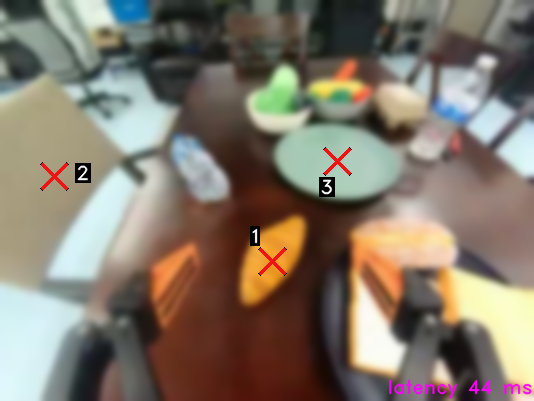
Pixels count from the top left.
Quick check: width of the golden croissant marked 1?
In reality, the golden croissant marked 1 is 64 millimeters wide.
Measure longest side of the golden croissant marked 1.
The physical length of the golden croissant marked 1 comes to roughly 134 millimeters.
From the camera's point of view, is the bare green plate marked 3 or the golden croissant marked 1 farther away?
Ranking the golden croissant marked 1 and the bare green plate marked 3 by depth, the farther comes out as the bare green plate.
